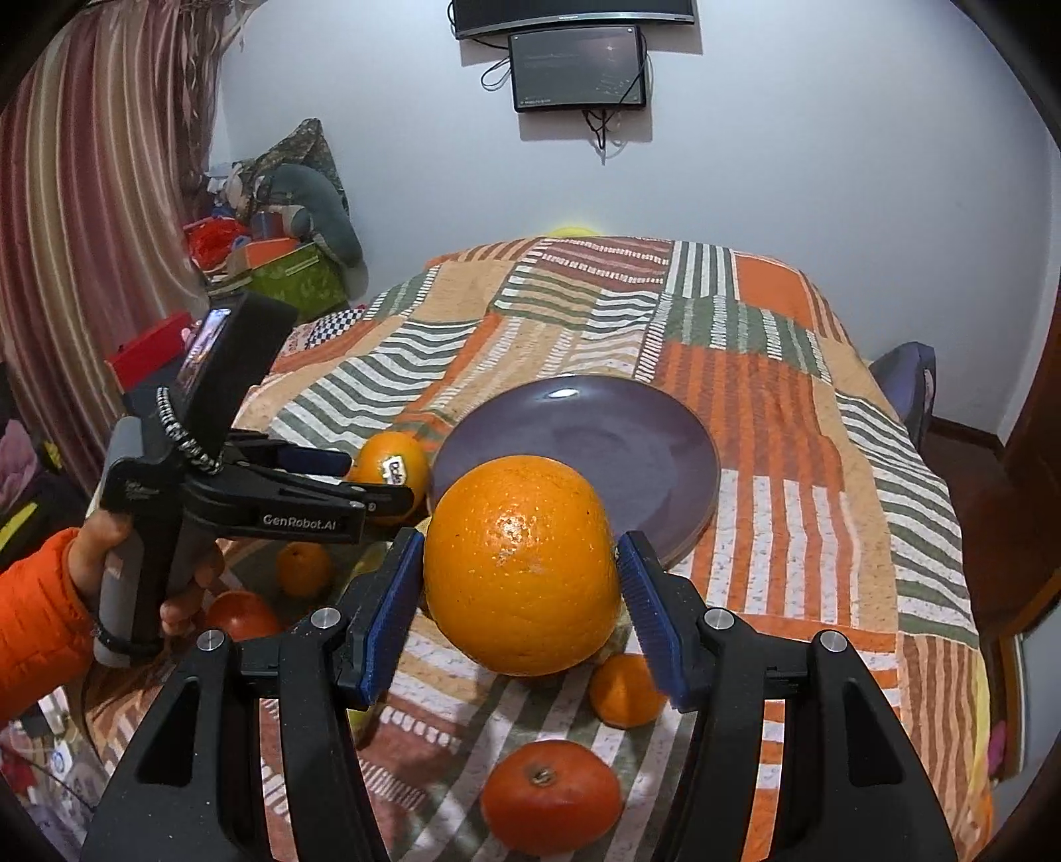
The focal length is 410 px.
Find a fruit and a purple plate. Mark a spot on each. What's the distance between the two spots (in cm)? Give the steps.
Fruit: at (521, 581), depth ≈ 9.4 cm
Purple plate: at (650, 459), depth ≈ 27.5 cm
Gap across the image ≈ 9.3 cm
Depth gap = 27.5 - 9.4 = 18.1 cm
Straight-line distance = √(gap across the image² + depth gap²) = √(9.3² + 18.1²) = 20.3 cm
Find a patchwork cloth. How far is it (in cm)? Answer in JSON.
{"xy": [834, 528], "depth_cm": 20.4}
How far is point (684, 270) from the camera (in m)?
0.520
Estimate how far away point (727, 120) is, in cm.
80.9
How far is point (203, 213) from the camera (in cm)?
127.2
